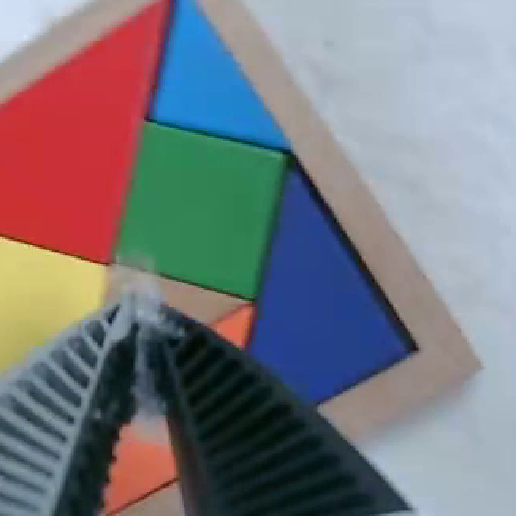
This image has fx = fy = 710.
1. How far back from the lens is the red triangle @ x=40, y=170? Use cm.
17.7 centimeters.
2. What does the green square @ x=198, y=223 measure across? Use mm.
35 millimeters, roughly.
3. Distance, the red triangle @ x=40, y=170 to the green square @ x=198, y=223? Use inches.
About 1.7 inches apart.
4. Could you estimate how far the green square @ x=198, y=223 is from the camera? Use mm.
Roughly 167 millimeters.
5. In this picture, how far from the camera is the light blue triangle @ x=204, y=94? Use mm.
That's 170 millimeters.
